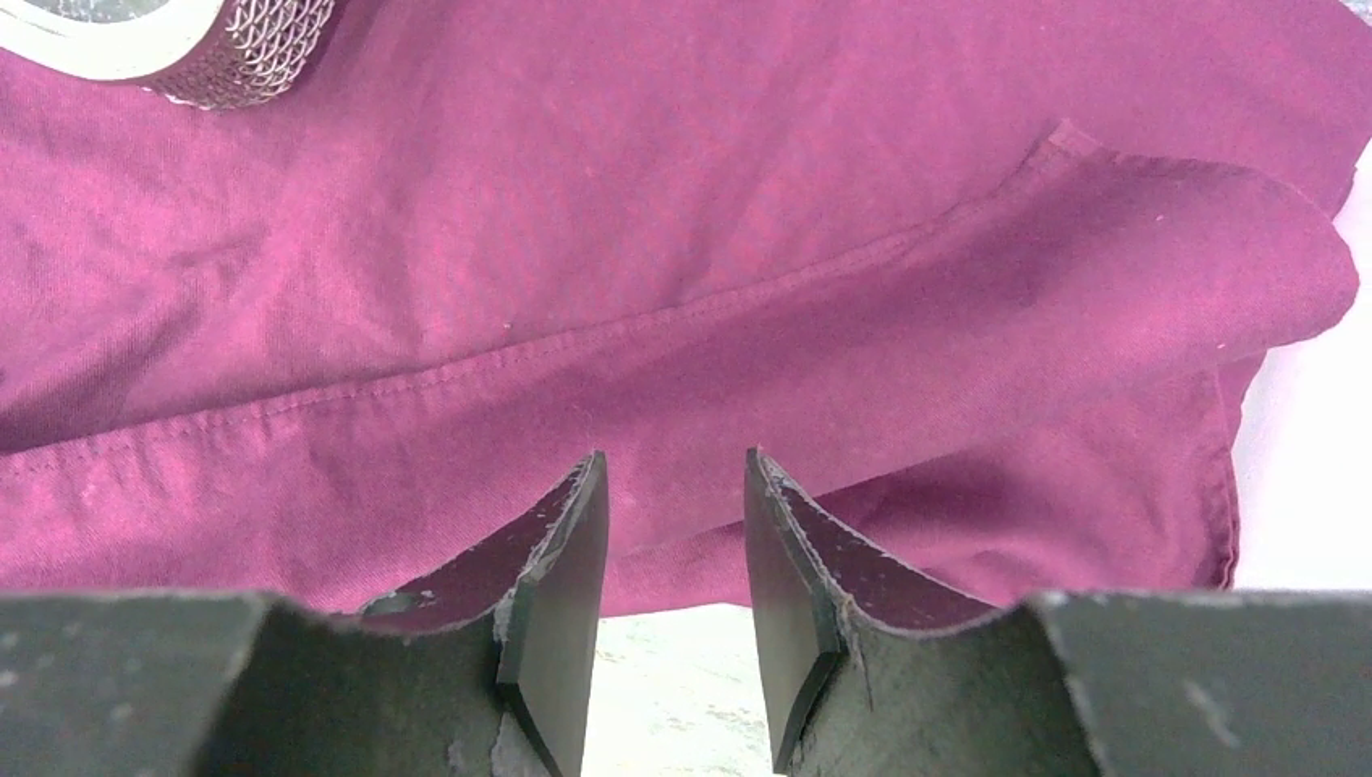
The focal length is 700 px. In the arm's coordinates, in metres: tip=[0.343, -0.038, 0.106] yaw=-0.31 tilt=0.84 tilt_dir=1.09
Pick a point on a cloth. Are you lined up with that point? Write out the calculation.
Cloth: pixel (669, 235)
Where the gripper would land if lowered vertically: (644, 440)
Offset right in the image: about 0.015 m
Offset up in the image: about 0.064 m
Image right, in the arm's axes = (cos(yaw), sin(yaw)) = (cos(-0.31), sin(-0.31)) = (0.952, -0.305)
Image up, in the arm's axes = (-sin(yaw), cos(yaw)) = (0.305, 0.952)
Move = offset right * image right + offset up * image up = 0.015 * (0.952, -0.305) + 0.064 * (0.305, 0.952) = (0.034, 0.056) m
New position = tip + move = (0.343, -0.038) + (0.034, 0.056) = (0.377, 0.018) m
Distance to move = sqrt(0.034^2 + 0.056^2) = 0.066 m
Lined up (within 0.02 m)? 0.066 >= 0.02, so no
